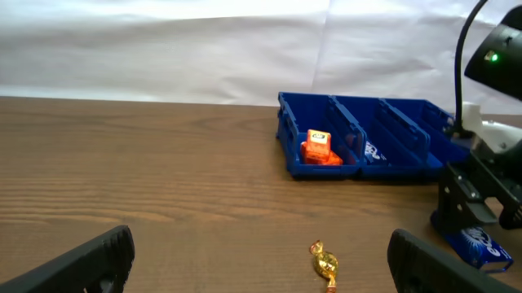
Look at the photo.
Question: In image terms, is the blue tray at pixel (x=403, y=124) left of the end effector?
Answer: No.

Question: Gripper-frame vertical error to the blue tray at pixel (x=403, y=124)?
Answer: 3.3 inches down.

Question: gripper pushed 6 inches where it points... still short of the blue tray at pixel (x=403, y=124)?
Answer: Yes.

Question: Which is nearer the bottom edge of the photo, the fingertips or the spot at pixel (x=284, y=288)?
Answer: The spot at pixel (x=284, y=288).

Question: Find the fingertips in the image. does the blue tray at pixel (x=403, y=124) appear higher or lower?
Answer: Higher.

